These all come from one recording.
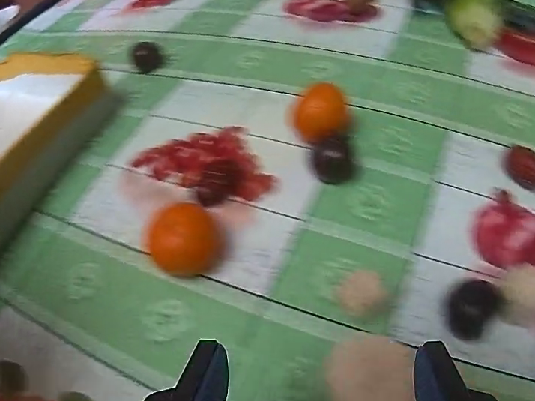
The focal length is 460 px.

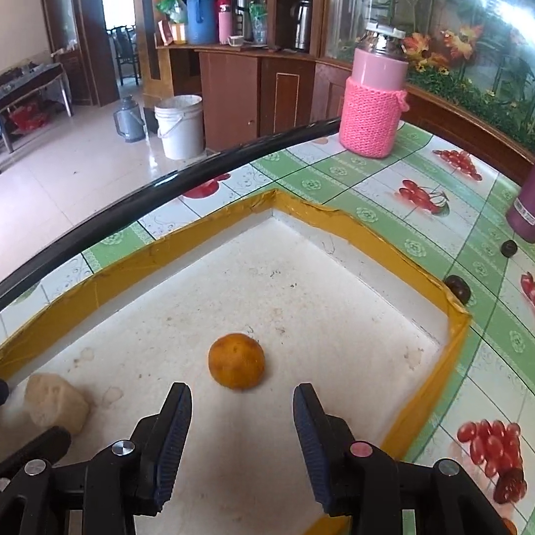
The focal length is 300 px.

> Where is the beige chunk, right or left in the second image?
Left
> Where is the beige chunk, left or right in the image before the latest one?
Right
